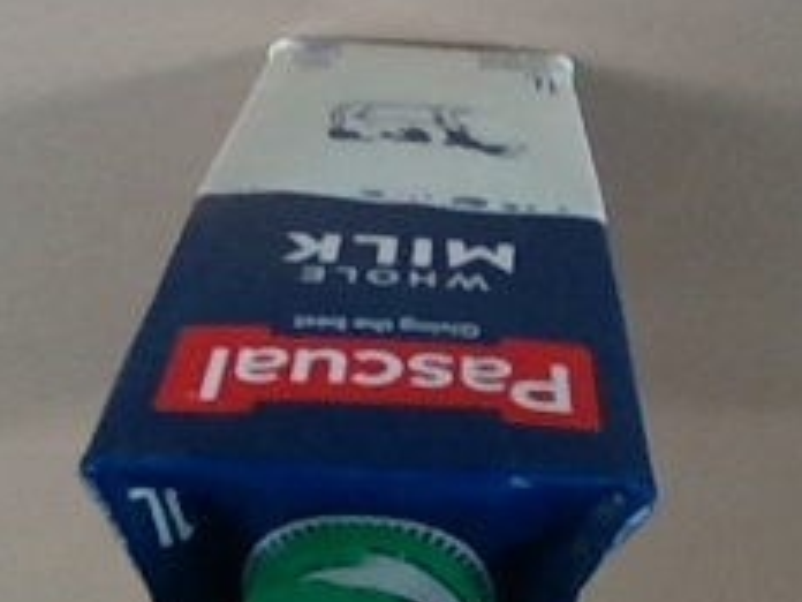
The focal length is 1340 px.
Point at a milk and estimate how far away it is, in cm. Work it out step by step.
Location: (381, 423)
Edges: (90, 488), (646, 519)
Size in pixels = √((646 - 90)² + (519 - 488)²) = 557 px
Physical size ≈ 6.8 cm
Distance = focal length · physical size / size in pixels = 1340 · 6.8 / 557 = 16.4 cm
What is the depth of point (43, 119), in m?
0.34
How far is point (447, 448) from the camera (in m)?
0.17
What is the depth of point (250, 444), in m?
0.17
